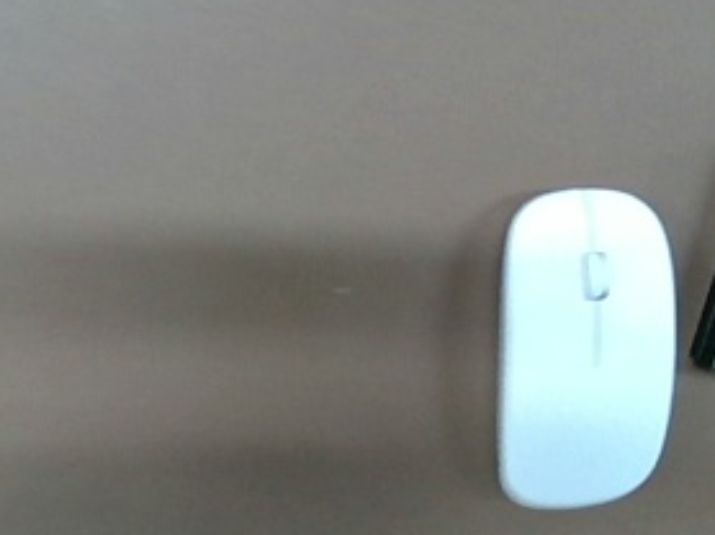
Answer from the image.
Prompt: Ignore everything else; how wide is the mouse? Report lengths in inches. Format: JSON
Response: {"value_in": 2.3}

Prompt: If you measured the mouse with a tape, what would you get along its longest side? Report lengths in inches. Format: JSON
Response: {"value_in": 4.3}

